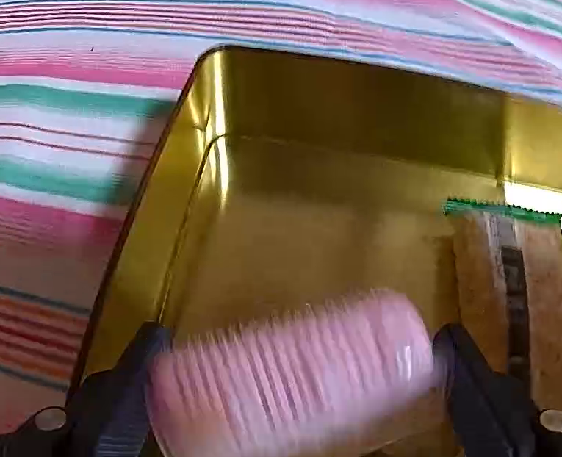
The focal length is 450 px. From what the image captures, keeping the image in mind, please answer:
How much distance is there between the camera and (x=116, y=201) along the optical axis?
175mm

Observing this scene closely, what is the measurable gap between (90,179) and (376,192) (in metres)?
0.120

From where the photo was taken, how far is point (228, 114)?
0.173m

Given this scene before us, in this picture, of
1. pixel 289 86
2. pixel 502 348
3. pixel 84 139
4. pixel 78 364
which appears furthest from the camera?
pixel 84 139

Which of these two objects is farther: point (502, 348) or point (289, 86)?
point (289, 86)

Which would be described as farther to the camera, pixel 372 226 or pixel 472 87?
pixel 372 226

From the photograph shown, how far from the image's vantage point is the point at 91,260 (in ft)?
0.537

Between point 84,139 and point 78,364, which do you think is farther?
point 84,139

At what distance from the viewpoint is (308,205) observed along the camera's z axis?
0.179m

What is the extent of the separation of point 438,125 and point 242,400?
12.8 cm

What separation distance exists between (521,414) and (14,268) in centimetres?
17.7

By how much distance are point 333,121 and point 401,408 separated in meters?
0.114

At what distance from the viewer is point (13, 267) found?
15.9 centimetres

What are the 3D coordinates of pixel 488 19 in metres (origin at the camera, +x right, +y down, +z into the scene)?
(0.130, -0.131, 0.242)

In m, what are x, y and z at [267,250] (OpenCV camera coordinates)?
(-0.005, 0.008, 0.170)

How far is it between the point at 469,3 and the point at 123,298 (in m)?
0.270

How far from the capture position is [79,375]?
0.096 metres

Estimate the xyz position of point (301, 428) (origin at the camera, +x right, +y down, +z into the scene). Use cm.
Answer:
(0.4, 4.5, 9.4)

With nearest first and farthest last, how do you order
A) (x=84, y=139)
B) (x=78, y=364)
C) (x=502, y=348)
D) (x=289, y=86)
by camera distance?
(x=78, y=364)
(x=502, y=348)
(x=289, y=86)
(x=84, y=139)

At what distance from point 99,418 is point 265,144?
134 millimetres

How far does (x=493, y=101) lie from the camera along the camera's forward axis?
0.151 metres

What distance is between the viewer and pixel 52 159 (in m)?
0.181

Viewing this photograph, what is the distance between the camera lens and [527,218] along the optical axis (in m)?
0.159
